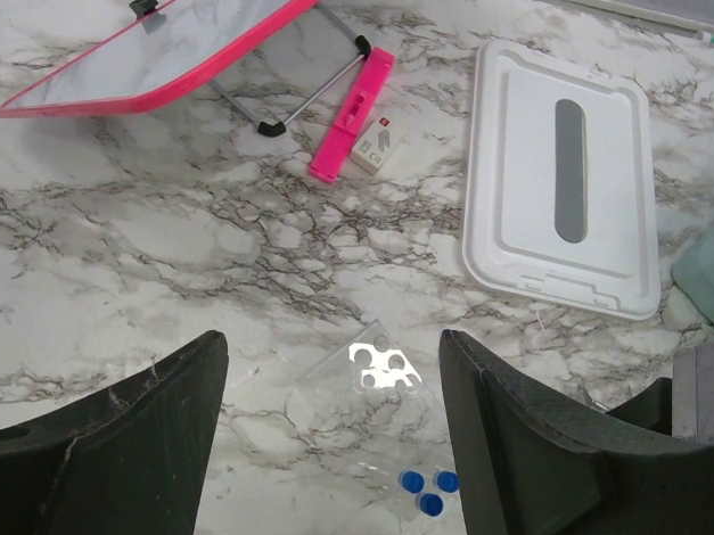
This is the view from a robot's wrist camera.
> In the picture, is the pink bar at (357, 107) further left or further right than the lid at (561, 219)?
left
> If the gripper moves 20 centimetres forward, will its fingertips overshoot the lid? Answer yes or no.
no
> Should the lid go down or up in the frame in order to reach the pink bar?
up
